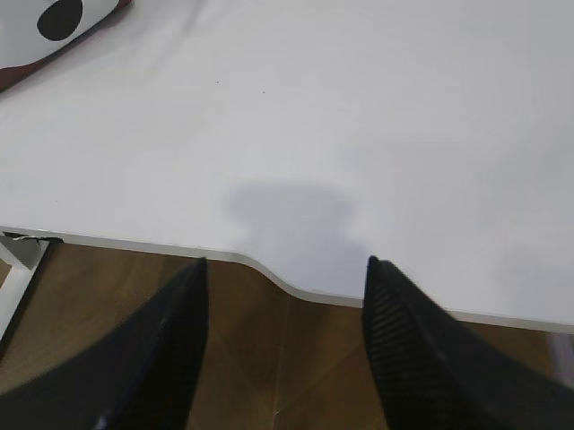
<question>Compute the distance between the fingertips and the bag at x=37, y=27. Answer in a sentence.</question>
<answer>The gap between the jaw tips and the bag is about 42.0cm.</answer>
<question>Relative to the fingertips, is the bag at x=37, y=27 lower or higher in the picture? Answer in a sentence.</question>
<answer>The bag at x=37, y=27 is higher in the picture.</answer>
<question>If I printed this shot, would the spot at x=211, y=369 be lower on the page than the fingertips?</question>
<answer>Yes.</answer>
